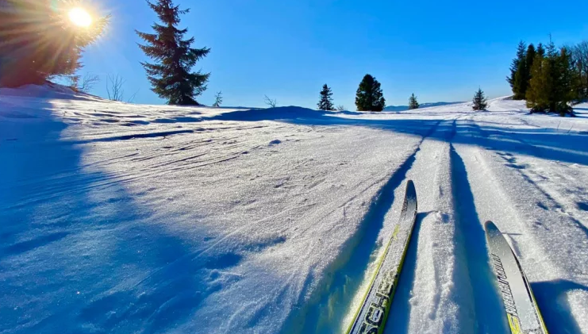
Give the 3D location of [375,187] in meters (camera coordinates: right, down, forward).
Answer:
(0.99, 0.24, 2.96)

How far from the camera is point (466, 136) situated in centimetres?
621

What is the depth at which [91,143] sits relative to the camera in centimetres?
415

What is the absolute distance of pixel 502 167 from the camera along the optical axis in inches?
138

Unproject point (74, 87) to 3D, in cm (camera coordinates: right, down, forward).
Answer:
(-841, -315, 1099)

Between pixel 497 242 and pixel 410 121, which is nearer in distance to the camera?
pixel 497 242

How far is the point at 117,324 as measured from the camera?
1343 millimetres

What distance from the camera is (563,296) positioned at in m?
1.36

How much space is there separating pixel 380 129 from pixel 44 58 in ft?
37.0

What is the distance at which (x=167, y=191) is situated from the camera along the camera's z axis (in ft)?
9.03

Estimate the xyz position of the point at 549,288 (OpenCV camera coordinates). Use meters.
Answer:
(1.56, 0.74, 1.43)

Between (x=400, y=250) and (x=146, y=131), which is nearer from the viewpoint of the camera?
(x=400, y=250)

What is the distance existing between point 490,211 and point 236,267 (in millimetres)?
2432

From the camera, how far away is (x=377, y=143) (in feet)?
17.3

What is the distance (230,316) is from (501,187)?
3198mm

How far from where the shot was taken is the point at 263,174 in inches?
133

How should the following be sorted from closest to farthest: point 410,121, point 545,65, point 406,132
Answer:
point 406,132
point 410,121
point 545,65

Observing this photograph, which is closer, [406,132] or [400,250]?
[400,250]

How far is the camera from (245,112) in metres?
9.78

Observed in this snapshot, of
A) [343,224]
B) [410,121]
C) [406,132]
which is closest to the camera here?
[343,224]

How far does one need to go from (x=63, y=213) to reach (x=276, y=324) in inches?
76.7

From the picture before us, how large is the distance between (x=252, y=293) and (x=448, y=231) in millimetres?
1601

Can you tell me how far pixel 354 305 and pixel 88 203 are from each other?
7.55 ft
